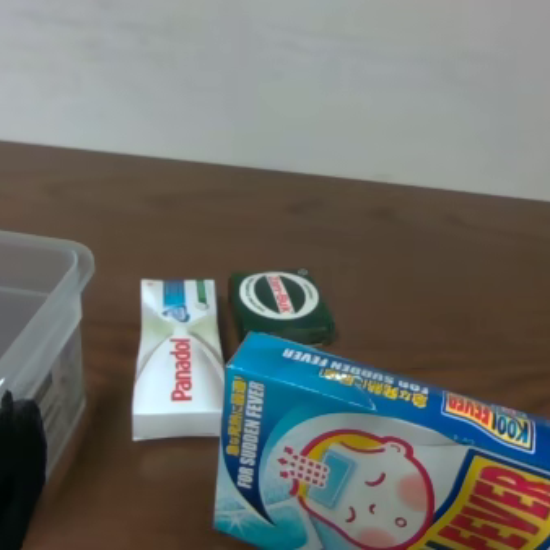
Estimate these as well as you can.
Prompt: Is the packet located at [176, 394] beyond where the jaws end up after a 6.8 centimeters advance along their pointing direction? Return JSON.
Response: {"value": true}

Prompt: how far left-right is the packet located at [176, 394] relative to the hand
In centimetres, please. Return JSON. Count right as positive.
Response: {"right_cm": -6.9}

